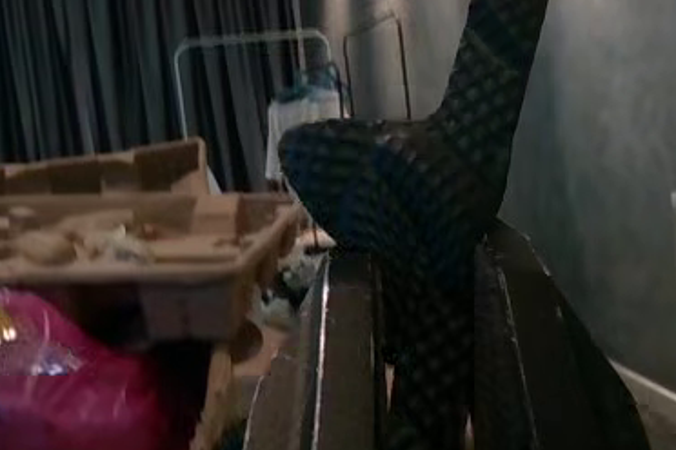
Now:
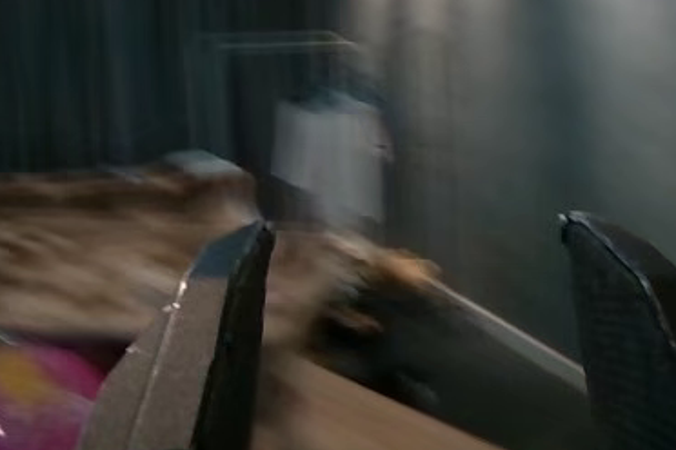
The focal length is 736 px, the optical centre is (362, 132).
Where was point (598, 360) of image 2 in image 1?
on the gripper
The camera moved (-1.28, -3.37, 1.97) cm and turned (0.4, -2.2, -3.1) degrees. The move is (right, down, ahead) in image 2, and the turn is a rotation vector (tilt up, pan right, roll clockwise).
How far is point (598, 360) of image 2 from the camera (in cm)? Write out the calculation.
Match in image 1: it moves with the camera, so can't triangulate
Depth ≈ 9.0 cm
